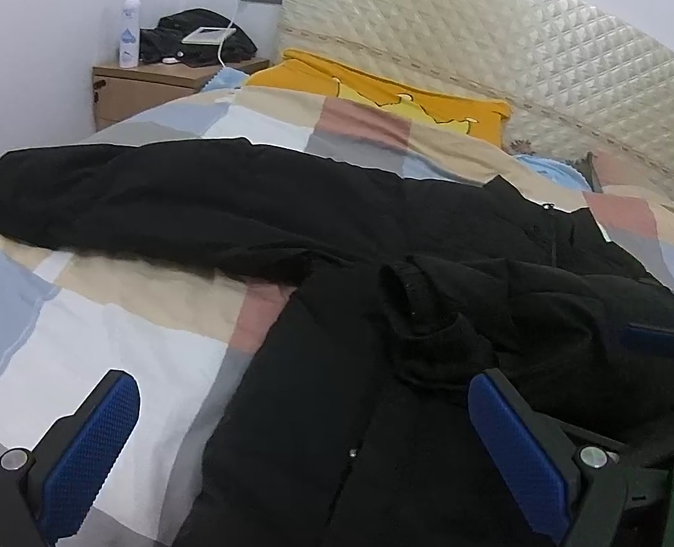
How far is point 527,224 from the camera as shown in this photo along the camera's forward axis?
51.5cm

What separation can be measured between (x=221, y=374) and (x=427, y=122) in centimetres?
66.4

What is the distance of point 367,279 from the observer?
0.354 metres

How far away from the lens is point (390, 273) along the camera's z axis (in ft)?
0.933

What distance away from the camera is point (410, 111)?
0.779m

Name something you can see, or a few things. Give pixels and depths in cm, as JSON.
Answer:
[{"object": "checked quilt", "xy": [19, 323], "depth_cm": 26.0}, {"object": "yellow pillow", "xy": [396, 94], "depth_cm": 87.4}, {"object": "spray bottle", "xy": [129, 29], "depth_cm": 83.6}, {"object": "padded cream headboard", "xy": [539, 49], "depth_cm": 84.9}, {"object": "wooden nightstand", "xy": [155, 81], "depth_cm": 89.3}, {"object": "large black jacket", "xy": [409, 420], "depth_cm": 24.0}]

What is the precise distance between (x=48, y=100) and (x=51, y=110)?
3.3cm

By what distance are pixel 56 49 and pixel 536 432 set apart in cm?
123.5

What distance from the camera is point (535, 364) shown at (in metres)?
0.233

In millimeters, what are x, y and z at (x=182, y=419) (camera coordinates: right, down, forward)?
(-103, 101, 244)

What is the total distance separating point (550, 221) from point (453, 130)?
31.4 centimetres

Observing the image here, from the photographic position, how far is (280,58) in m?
1.037

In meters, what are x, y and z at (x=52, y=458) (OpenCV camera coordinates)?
(-0.059, 0.040, 0.062)

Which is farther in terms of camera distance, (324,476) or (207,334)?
(207,334)

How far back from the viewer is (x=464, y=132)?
74.5cm

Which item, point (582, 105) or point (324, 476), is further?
point (582, 105)

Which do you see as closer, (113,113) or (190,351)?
(190,351)

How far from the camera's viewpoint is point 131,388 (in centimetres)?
10.0
